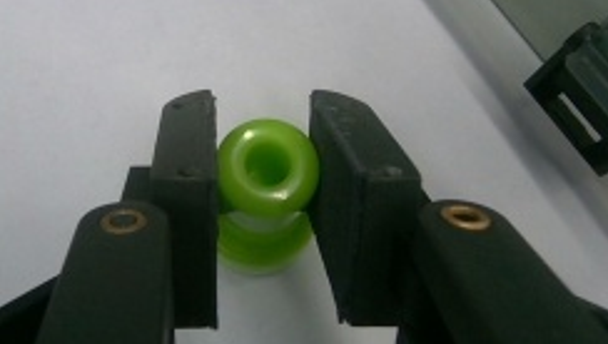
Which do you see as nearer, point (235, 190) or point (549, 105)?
point (235, 190)

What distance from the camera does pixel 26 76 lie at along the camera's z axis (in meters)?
0.132

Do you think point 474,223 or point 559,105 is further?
point 559,105

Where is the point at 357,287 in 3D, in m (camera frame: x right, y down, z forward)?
(0.008, 0.017, 0.084)

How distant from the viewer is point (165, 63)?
0.136m

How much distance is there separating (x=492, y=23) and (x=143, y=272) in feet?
0.391

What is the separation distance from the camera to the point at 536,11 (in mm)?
133

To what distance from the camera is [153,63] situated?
13.6 centimetres

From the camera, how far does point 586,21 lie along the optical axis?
0.120m

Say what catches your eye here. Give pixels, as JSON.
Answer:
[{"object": "green ring", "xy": [267, 165]}]

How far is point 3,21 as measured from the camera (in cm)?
13.6

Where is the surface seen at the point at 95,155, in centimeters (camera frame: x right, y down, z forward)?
(-5.1, -0.4, 12.7)

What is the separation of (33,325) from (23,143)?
0.076 m

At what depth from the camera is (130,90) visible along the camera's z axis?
13.3cm

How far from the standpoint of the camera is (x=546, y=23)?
13.2cm

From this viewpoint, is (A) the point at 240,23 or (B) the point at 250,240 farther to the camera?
(A) the point at 240,23

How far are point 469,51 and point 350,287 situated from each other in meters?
0.084

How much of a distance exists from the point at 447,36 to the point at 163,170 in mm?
95
